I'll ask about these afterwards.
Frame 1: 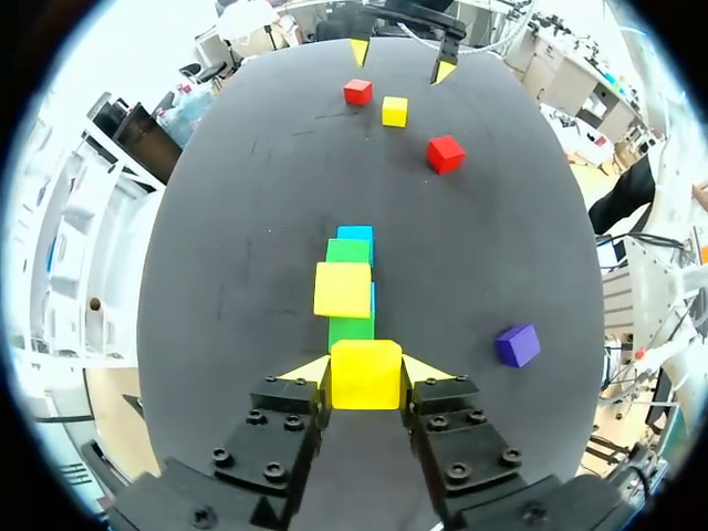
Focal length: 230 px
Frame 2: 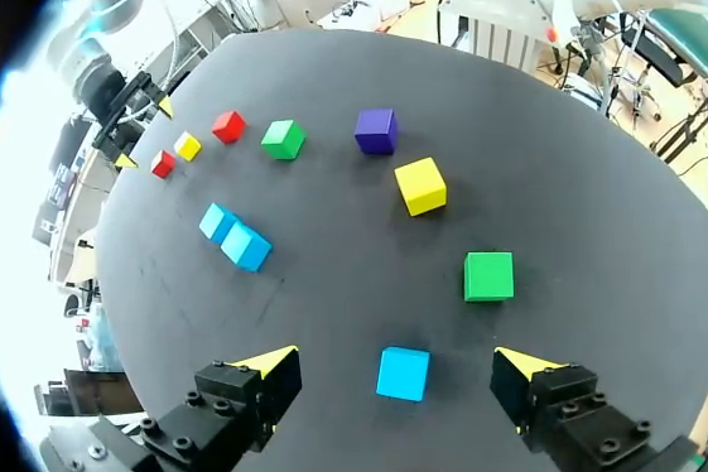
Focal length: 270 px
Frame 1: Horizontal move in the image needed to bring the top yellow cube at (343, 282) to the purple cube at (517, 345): right.
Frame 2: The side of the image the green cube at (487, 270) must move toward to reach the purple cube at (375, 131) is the left.
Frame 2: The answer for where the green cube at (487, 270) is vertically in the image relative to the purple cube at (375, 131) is down.
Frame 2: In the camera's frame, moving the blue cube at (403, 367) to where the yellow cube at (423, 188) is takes 1.5 cm to the right, 12.1 cm up and 2.7 cm forward.
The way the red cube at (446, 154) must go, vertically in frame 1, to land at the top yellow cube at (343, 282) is down.
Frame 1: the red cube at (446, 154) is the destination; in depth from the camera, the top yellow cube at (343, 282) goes farther
